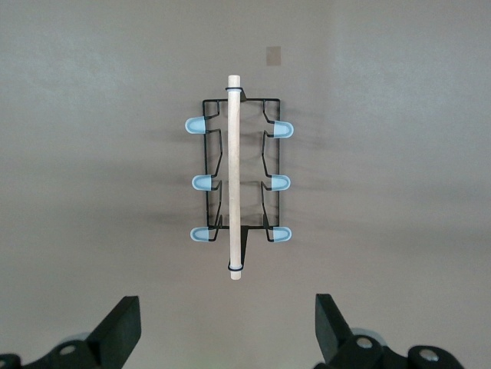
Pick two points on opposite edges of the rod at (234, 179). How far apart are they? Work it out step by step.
Actual size ≈ 25.2 cm
Edges: (233, 75), (235, 279)
Size in the image = √((235 - 233)² + (279 - 75)²) = 204 px
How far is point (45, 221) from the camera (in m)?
0.562
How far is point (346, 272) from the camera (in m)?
0.559
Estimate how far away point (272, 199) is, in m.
0.535
